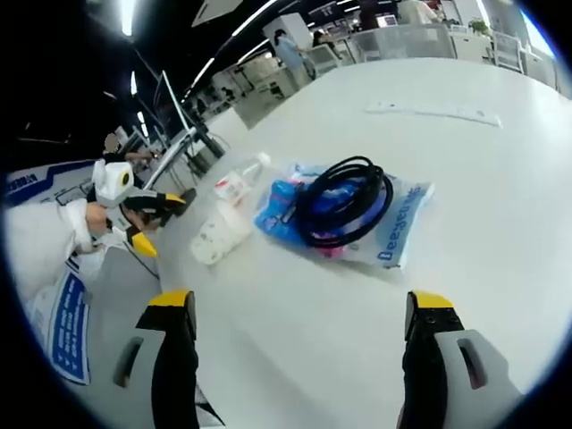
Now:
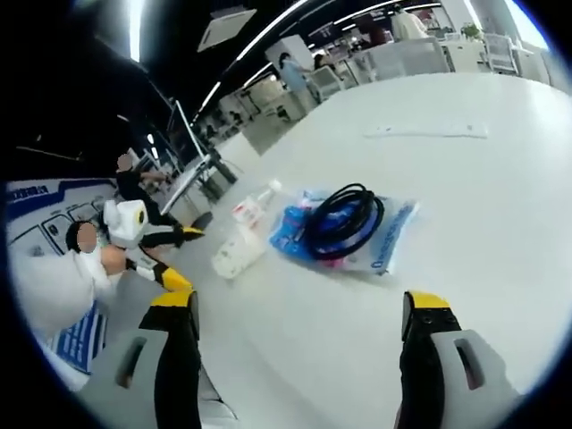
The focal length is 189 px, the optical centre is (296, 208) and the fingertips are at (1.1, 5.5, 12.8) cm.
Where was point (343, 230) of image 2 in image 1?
[344, 212]
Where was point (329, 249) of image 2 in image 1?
[326, 234]
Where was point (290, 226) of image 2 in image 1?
[279, 204]
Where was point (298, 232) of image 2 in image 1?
[287, 211]
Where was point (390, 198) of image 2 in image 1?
[397, 177]
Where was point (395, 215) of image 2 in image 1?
[405, 197]
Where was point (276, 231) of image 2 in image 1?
[262, 210]
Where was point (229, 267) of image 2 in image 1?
[209, 252]
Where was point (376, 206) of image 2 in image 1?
[384, 185]
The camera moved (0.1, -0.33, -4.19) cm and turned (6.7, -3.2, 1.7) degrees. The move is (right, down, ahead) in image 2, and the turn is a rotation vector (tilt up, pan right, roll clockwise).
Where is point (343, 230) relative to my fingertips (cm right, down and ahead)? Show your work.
In image 1: (344, 212)
Lens distortion: small
With the camera's turn undone = (344, 212) rotated by (-6.7, 3.2, -1.7) degrees = (356, 233)
Parallax in x = 356 - 343 = 13 px
Pixels from centre = 356 - 296 = 60 px
Depth = (focal length · move right - pixels from centre · move ahead) / parallax = (189 · 0.1 - 60 · (-4.19)) / 13 = (18.9 - (-251.4)) / 13 = 270.3 / 13 = 20.8 cm
Right of the camera = (x - centre x) · depth / focal length = (343 - 296) · 20.8 / 189 = 5.2 cm
Down from the camera = (y - centre y) · depth / focal length = (230 - 208) · 20.8 / 189 = 2.4 cm
Offset = (right, down, depth) - fingertips = (5.2, 2.4, 20.8) - (1.1, 5.5, 12.8) = (4.1, -3.1, 8.0) cm
Would the fingertips close on that exact spot? no
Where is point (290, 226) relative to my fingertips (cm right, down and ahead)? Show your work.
In image 1: (279, 204)
Lens distortion: small
With the camera's turn undone = (279, 204) rotated by (-6.7, 3.2, -1.7) degrees = (290, 226)
Parallax in x = 290 - 290 = 0 px, too small to triangulate
Depth ≈ 27.9 cm
Right of the camera = (x - centre x) · depth / focal length = (290 - 296) · 27.9 / 189 = -0.9 cm
Down from the camera = (y - centre y) · depth / focal length = (226 - 208) · 27.9 / 189 = 2.7 cm
Offset = (right, down, depth) - fingertips = (-0.9, 2.7, 27.9) - (1.1, 5.5, 12.8) = (-2.0, -2.8, 15.1) cm
Would the fingertips close on that exact spot? no
